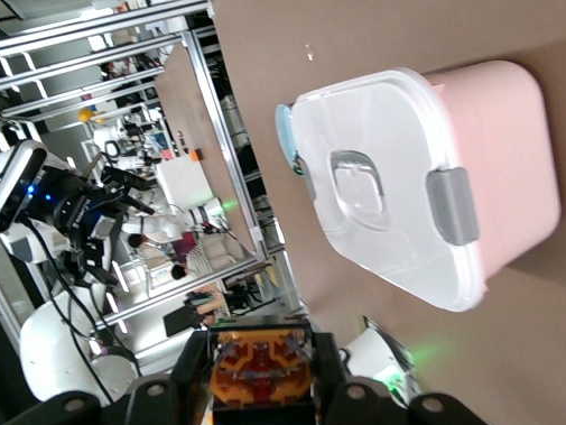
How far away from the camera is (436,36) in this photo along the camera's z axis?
20.02 inches

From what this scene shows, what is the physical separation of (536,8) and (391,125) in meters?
0.170

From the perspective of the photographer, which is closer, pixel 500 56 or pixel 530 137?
pixel 530 137

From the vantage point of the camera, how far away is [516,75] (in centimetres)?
40.1

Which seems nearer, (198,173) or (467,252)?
(467,252)

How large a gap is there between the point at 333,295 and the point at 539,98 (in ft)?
3.152

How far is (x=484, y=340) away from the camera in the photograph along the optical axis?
0.653m

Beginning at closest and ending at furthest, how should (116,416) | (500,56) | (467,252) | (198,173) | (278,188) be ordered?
(116,416)
(467,252)
(500,56)
(278,188)
(198,173)

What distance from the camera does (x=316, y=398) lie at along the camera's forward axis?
0.448 feet

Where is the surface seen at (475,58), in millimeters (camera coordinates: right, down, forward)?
(212, -169, 464)

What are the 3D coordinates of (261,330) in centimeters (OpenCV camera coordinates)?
(-0.7, 4.0, 14.8)

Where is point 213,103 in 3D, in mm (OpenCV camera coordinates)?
(-345, -542, 2155)

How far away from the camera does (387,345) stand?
101.7 cm

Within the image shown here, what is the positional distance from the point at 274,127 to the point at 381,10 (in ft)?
2.191

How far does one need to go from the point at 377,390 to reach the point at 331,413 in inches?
0.74

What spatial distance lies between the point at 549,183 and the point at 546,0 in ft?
0.561

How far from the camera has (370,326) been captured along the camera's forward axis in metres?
1.106

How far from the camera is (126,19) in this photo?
52.66 inches

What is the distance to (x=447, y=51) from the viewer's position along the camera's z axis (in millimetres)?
500

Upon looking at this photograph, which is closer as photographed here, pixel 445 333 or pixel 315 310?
pixel 445 333

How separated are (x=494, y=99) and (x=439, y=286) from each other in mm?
180

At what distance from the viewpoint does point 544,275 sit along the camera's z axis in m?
0.492

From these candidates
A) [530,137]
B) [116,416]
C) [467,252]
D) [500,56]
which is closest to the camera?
[116,416]
